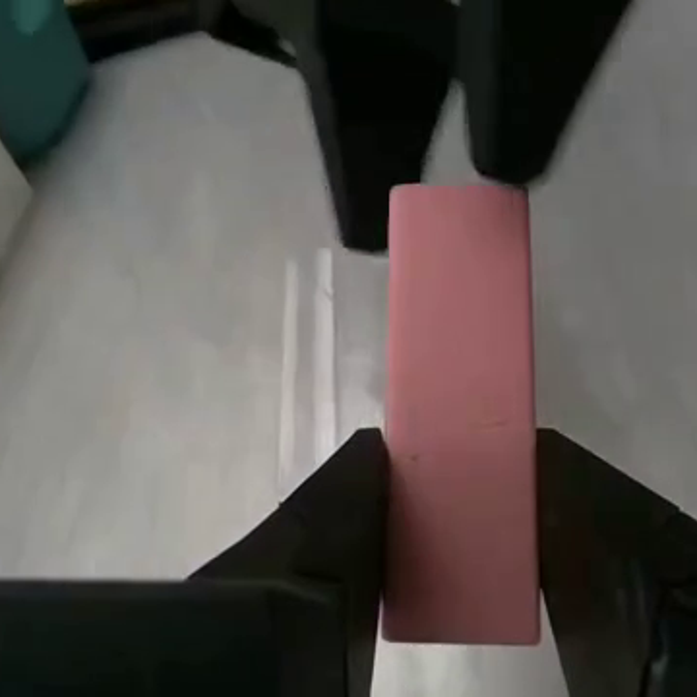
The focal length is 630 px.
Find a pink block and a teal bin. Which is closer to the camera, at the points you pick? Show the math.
Pink block: pixel (461, 424), depth ≈ 9.3 cm
Teal bin: pixel (10, 45), depth ≈ 33.1 cm
Depths: 9.3 < 33.1
Closer: pink block
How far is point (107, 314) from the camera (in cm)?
26.9
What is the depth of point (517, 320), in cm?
9.7
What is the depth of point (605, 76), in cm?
28.7
